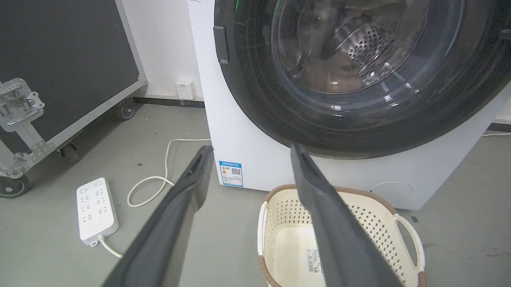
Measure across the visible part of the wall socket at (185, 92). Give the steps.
True span ≈ 10.9 cm
Opposite edges: (184, 80), (187, 99)
Apparent span = √((187 - 184)² + (99 - 80)²) = 19 px
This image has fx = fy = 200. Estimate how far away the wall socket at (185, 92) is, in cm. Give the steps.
Depth = focal length · true span / apparent span = 200 · 10.9 / 19 = 114.7 cm
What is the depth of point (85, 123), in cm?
78.3
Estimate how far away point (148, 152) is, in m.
0.85
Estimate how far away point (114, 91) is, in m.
0.91
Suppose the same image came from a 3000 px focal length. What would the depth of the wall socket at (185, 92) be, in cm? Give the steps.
Depth = focal length · true span / apparent span = 3000 · 10.9 / 19 = 1721.1 cm
